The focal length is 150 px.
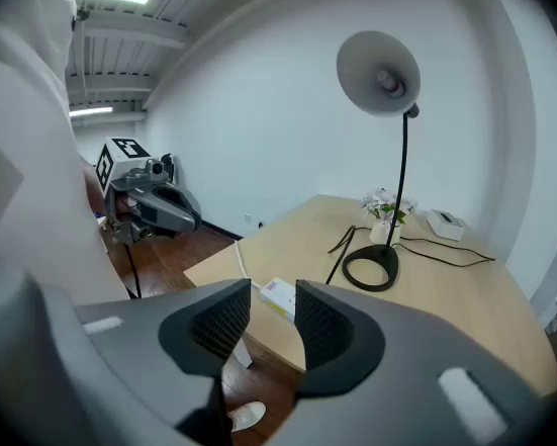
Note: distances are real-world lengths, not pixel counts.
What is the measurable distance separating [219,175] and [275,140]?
880 millimetres

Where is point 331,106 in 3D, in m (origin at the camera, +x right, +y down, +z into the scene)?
(0.357, -0.755, 0.812)

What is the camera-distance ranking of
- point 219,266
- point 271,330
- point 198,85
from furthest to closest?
1. point 198,85
2. point 219,266
3. point 271,330

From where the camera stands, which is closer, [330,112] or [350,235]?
[350,235]

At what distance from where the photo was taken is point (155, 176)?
7.58 inches

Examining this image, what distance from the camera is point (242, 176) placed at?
4.865 feet

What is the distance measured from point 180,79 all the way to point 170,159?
1.413 meters

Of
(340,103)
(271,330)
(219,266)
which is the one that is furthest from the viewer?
(340,103)

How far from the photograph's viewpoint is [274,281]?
324mm

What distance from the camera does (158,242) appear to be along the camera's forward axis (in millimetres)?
1842

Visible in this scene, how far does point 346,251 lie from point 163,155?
368.3 cm

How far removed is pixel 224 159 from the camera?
1.536 meters

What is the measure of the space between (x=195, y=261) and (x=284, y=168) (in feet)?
4.408

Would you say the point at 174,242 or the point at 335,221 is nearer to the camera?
the point at 335,221

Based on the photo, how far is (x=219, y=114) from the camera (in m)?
1.343

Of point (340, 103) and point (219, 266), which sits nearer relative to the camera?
point (219, 266)

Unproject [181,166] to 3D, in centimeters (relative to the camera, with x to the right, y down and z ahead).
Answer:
(-164.0, -93.0, 218.3)

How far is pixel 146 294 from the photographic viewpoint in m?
1.070

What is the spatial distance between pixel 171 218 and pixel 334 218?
2.162 ft

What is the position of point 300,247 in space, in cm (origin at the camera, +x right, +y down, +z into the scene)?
(7.3, 8.0, 49.8)

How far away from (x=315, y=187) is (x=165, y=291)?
5.172 ft

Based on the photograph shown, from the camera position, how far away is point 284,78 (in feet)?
2.846

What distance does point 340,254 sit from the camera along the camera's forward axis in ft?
1.498
